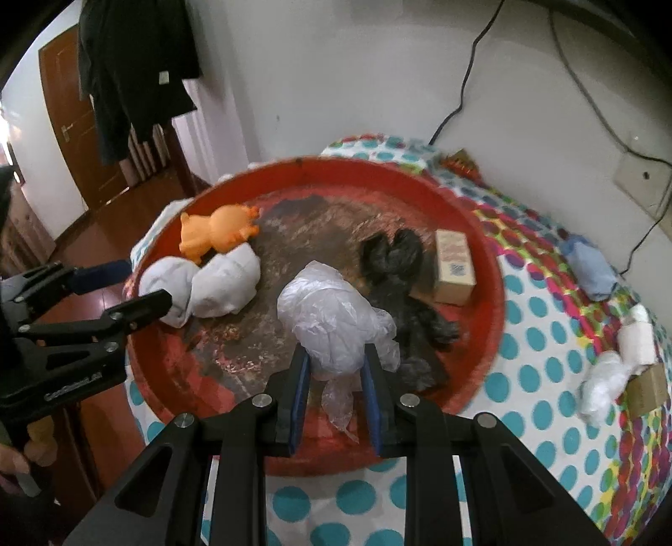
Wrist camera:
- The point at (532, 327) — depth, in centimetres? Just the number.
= 18.2
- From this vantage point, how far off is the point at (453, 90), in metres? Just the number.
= 0.272
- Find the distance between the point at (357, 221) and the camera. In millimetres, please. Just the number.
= 271
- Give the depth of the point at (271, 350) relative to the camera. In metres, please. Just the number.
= 0.184
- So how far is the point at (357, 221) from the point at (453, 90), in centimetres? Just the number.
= 26.8
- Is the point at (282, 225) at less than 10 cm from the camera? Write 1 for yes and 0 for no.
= 0
